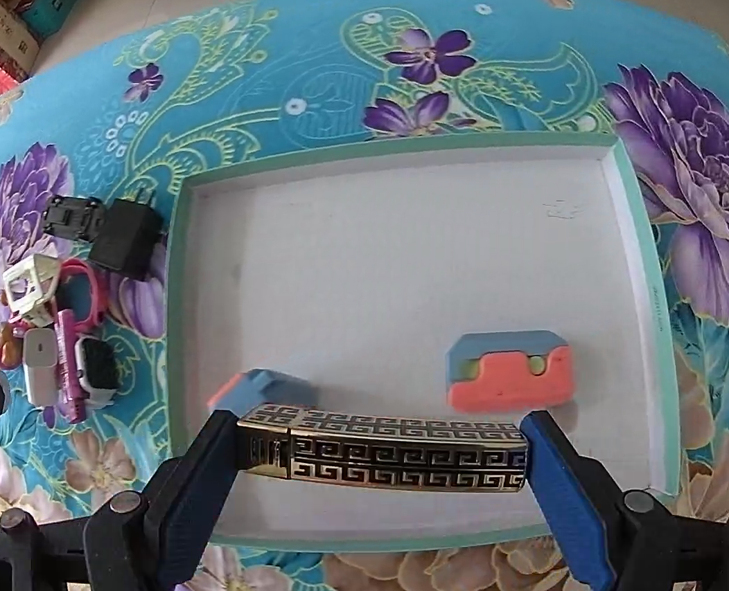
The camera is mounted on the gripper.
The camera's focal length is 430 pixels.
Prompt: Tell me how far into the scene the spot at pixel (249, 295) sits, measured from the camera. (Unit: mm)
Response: 262

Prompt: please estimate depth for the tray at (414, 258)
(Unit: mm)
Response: 254

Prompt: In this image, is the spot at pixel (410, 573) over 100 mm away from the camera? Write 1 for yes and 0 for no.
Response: 1

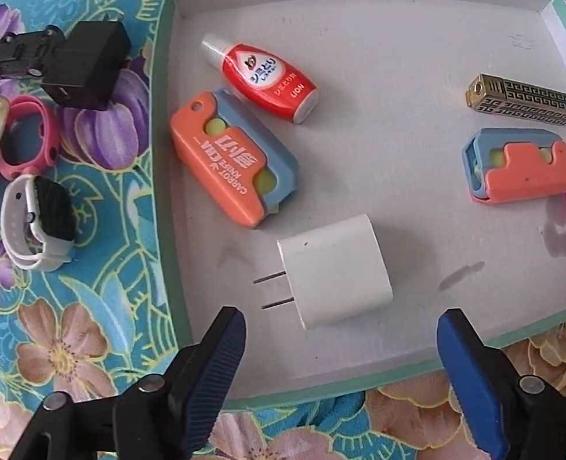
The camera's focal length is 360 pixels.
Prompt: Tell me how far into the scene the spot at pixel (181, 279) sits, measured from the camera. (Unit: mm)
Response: 163

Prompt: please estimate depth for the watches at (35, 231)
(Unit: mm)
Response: 152

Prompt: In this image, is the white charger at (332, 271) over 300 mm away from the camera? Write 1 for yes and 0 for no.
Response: 0

